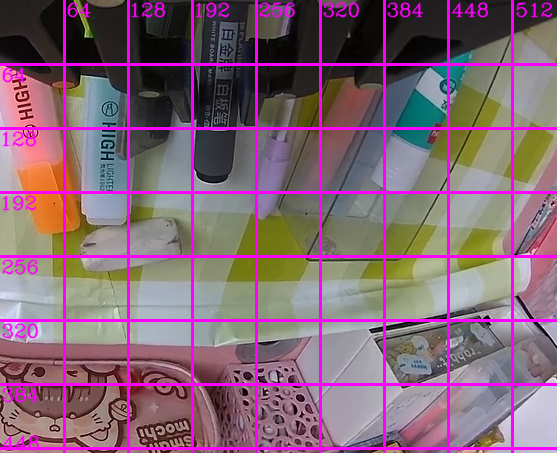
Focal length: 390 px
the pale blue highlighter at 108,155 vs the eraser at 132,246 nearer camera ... The pale blue highlighter
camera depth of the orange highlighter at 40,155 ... 143 mm
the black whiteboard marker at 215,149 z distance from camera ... 157 mm
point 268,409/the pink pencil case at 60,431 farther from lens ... Point 268,409
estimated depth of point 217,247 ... 230 mm
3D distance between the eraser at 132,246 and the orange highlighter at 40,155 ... 63 mm
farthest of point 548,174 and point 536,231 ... Point 536,231
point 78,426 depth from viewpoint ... 200 mm
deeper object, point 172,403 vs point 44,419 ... Point 172,403
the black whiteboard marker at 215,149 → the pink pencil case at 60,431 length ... 193 mm
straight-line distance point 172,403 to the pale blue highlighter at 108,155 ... 177 mm
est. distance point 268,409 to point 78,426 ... 149 mm
